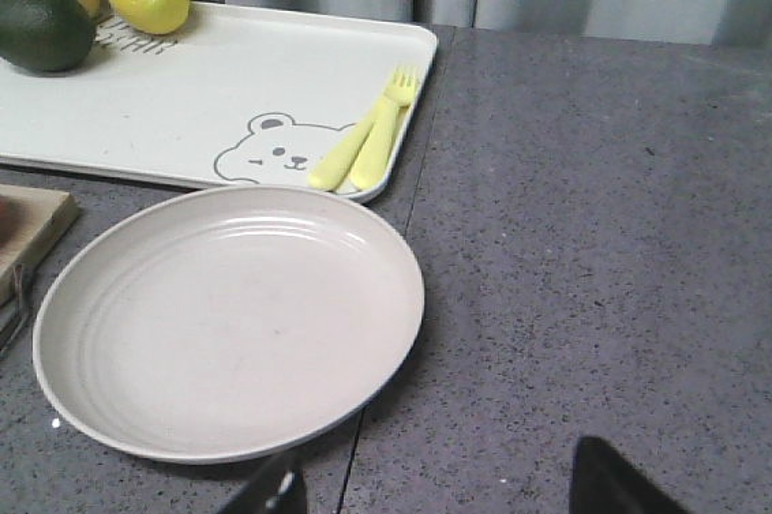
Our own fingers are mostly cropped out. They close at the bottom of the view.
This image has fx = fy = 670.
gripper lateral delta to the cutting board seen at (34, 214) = Left: 253 millimeters.
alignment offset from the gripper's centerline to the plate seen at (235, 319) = Left: 114 millimeters and down: 66 millimeters.
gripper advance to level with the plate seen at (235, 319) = 258 millimeters.
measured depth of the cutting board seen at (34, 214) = 428 millimeters.
